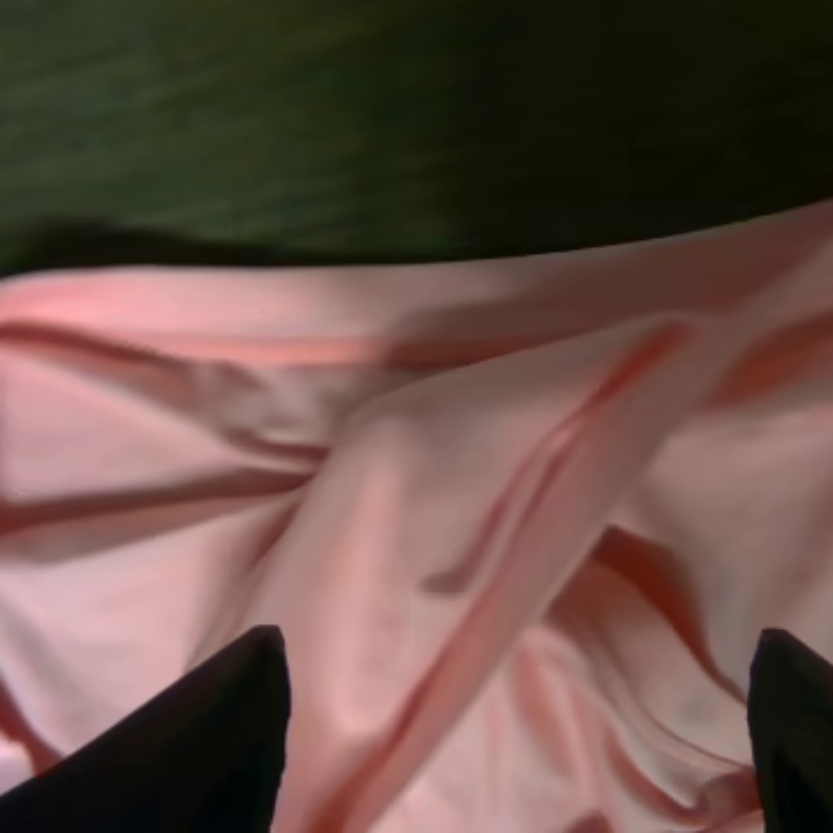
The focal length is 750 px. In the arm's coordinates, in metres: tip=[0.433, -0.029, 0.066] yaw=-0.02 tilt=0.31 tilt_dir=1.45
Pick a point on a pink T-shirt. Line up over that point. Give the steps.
Pink T-shirt: at (521, 470)
Going straight down, the gripper lands at: (509, 552)
Gap right in the image ≈ 0.002 m
Gap up in the image ≈ 0.017 m
Image right, in the arm's axes = (cos(yaw), sin(yaw)) = (cos(-0.02), sin(-0.02)) = (1.000, -0.020)
Image up, in the arm's axes = (-sin(yaw), cos(yaw)) = (0.020, 1.000)
Move = gap right · image right + gap up · image up = 0.002 · (1.000, -0.020) + 0.017 · (0.020, 1.000) = (0.002, 0.017) m
Goal = tip + move = (0.433, -0.029) + (0.002, 0.017) = (0.435, -0.012) m
Distance to move = √(0.002² + 0.017²) = 0.017 m
Already lined up (within 0.02 m)? 0.017 < 0.02, so yes
